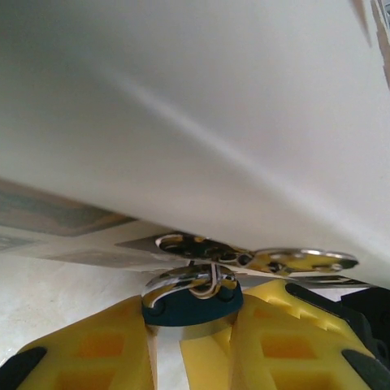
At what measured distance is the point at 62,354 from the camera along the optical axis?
61 mm

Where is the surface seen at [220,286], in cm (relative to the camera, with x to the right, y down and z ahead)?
(0.6, 2.3, 7.9)

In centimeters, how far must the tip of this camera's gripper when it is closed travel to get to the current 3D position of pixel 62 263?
6.7

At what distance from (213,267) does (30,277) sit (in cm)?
8.2

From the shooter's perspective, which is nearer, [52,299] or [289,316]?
[289,316]

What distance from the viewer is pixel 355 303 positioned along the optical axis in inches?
5.80

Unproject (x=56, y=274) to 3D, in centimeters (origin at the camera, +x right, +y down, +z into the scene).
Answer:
(-5.7, 3.3, 13.0)

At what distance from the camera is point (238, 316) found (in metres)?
0.08

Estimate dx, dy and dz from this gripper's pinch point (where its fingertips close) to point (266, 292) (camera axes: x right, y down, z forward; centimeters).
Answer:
(2.6, 0.0, 2.2)

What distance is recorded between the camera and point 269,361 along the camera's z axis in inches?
2.37

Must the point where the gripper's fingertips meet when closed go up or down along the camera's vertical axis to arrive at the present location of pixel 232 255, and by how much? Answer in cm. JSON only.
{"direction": "up", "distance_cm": 2.1}

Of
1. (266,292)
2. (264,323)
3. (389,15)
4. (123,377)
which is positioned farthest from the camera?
(389,15)

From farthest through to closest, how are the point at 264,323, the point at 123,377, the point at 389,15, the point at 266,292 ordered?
1. the point at 389,15
2. the point at 266,292
3. the point at 264,323
4. the point at 123,377

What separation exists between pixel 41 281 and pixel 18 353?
0.228 ft

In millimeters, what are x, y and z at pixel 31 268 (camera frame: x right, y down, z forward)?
(-63, 29, 123)

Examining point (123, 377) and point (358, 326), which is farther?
point (358, 326)

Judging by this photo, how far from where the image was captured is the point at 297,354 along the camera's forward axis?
2.77 inches

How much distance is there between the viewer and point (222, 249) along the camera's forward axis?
0.07 meters

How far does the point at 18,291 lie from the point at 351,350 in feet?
0.37

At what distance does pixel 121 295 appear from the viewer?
0.15m

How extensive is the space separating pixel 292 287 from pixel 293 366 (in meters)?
0.06

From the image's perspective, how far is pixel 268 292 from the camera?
4.53 inches

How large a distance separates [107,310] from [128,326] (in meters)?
0.01

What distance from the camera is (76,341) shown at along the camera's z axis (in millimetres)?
66

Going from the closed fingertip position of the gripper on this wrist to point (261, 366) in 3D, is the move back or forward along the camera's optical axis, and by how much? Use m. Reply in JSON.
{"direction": "back", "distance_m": 0.035}

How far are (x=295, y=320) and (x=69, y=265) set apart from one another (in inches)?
3.81

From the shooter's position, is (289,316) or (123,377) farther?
(289,316)
